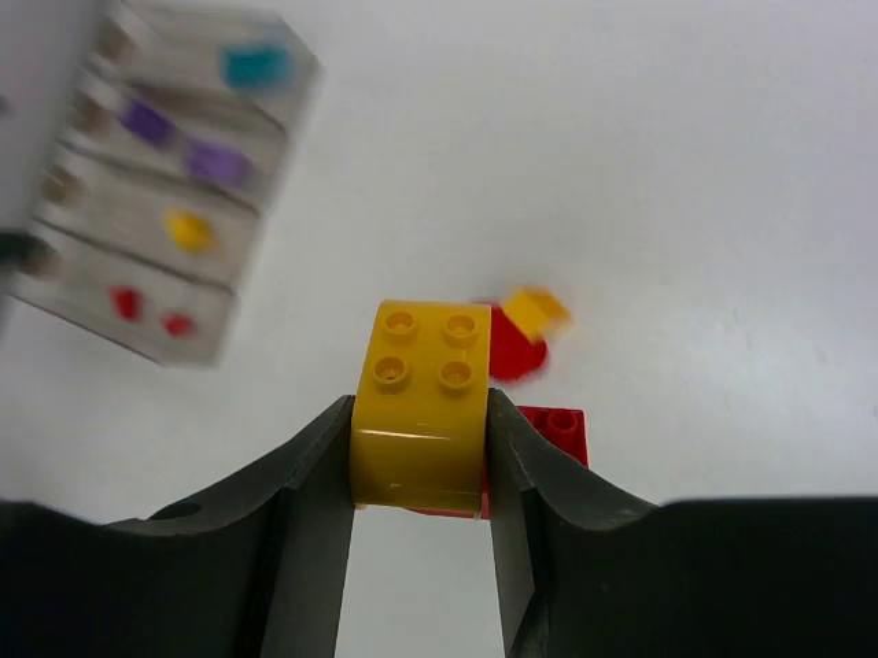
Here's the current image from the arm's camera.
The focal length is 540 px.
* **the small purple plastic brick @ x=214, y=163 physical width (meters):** 0.032
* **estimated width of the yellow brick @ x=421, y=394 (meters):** 0.031
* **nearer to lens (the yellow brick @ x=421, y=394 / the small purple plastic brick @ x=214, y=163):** yellow brick
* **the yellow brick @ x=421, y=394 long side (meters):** 0.055
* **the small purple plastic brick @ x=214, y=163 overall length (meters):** 0.054
